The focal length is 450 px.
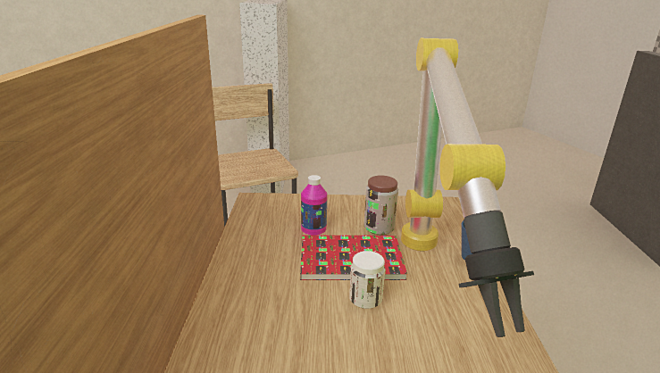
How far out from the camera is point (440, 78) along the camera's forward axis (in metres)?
0.816

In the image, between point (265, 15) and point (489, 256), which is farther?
point (265, 15)

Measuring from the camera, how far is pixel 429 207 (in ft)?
3.339

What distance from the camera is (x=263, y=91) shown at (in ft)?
8.268

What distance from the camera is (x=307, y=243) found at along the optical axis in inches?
41.42

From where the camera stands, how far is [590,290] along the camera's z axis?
225.5 centimetres

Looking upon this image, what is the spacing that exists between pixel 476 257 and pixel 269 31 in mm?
2339

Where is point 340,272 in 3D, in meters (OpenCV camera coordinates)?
(0.023, 0.184, 0.951)

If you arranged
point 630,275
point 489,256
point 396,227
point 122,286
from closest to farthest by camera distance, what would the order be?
point 489,256 < point 122,286 < point 396,227 < point 630,275

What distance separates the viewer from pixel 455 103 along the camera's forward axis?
736mm

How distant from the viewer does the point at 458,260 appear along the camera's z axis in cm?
102.9

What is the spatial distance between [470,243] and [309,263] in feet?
1.461

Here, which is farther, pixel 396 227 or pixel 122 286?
pixel 396 227

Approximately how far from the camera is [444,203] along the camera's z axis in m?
1.288

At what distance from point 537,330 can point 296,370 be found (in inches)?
64.36

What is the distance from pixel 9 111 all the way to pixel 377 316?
660 millimetres

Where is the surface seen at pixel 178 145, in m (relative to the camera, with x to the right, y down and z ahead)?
(-0.316, -0.086, 0.936)

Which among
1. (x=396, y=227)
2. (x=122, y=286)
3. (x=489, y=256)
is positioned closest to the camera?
(x=489, y=256)

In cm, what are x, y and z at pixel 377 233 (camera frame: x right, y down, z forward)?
(11.9, 11.7, 111.4)

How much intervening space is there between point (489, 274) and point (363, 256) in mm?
324

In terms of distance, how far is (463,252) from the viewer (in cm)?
102.6

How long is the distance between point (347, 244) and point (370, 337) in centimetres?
28.1
